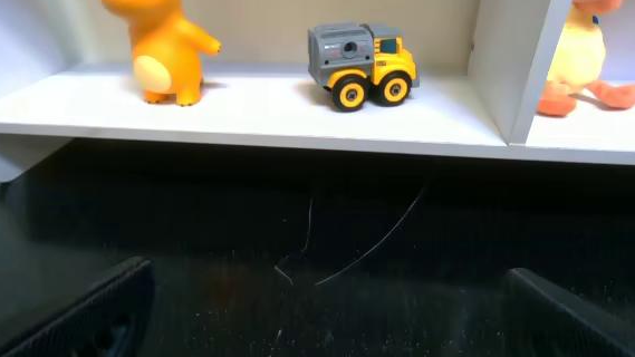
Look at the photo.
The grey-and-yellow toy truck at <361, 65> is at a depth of 31.7 cm.
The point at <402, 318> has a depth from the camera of 26.0 cm.
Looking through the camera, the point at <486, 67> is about 34.8 cm away.
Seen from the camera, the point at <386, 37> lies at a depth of 31.6 cm.
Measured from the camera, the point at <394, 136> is 29.6 cm away.
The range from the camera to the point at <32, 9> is 43.1 cm.
